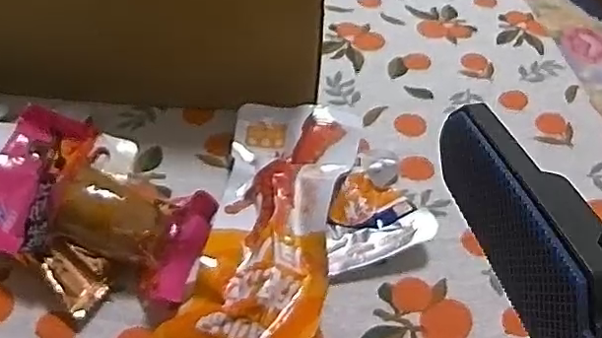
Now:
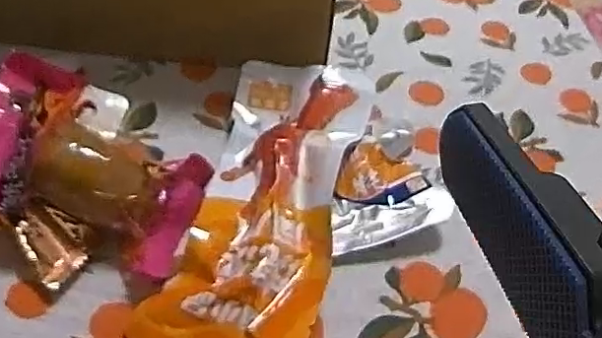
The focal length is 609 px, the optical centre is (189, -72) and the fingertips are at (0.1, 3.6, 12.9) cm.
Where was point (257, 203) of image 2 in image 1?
[259, 232]
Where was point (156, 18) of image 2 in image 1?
[156, 67]
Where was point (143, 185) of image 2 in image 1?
[155, 221]
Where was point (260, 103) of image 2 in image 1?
[257, 142]
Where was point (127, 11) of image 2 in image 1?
[130, 62]
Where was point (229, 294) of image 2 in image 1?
[238, 313]
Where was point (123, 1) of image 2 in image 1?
[126, 54]
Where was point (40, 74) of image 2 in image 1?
[55, 124]
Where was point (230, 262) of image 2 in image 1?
[237, 285]
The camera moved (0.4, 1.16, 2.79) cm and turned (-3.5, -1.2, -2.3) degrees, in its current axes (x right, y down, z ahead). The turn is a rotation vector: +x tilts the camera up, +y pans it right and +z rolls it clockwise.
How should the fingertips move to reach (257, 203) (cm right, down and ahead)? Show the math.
Same point in image 1: (259, 232)
Lens distortion: too large to triangulate
Depth ≈ 23.5 cm
Right of the camera ≈ 2.9 cm
Down from the camera ≈ 11.5 cm
From the fingertips = (right, down, depth) - fingertips = (2.9, 11.5, 23.5) - (0.1, 3.6, 12.9) = (2.8, 7.9, 10.6) cm
Between the fingers? no
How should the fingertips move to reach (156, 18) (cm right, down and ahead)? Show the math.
Same point in image 1: (156, 67)
Lens distortion: too large to triangulate
Depth ≈ 33.5 cm
Right of the camera = (x - centre x) · depth / focal length = (156 - 189) · 33.5 / 609 = -1.8 cm
Down from the camera = (y - centre y) · depth / focal length = (18 - (-72)) · 33.5 / 609 = 5.0 cm
From the fingertips = (right, down, depth) - fingertips = (-1.8, 5.0, 33.5) - (0.1, 3.6, 12.9) = (-1.9, 1.4, 20.6) cm
Between the fingers? no
